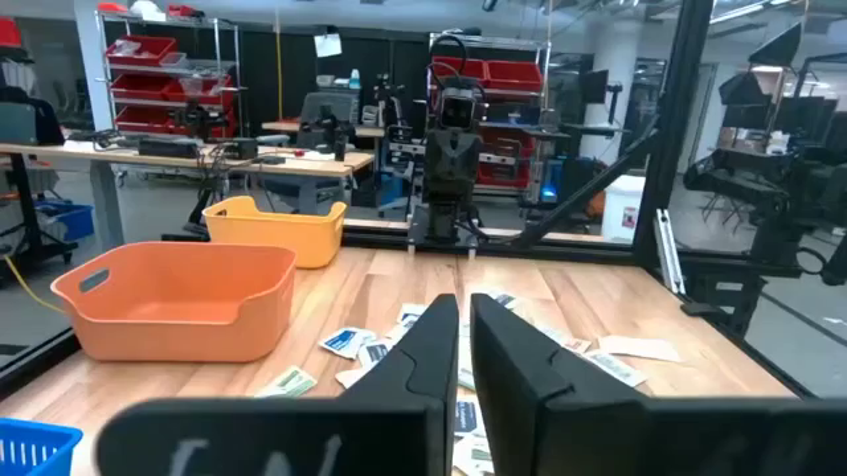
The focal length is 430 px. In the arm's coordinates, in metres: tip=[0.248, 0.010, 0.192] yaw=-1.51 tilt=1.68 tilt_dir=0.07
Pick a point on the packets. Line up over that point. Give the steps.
Packets: pixel (351, 343)
Spot straight below the gripper: below the image
Gap right in the image ≈ -0.081 m
Gap up in the image ≈ 0.324 m
Image right, in the arm's axes = (cos(yaw), sin(yaw)) = (cos(-1.51), sin(-1.51)) = (0.061, -0.998)
Image up, in the arm's axes = (-sin(yaw), cos(yaw)) = (0.998, 0.061)
Move = gap right * image right + gap up * image up = -0.081 * (0.061, -0.998) + 0.324 * (0.998, 0.061) = (0.318, 0.101) m
Goal = tip + move = (0.248, 0.010) + (0.318, 0.101) = (0.566, 0.111) m
Distance to move = sqrt(0.318^2 + 0.101^2) = 0.334 m
Lined up already (within 0.02 m)? 0.334 >= 0.02, so no
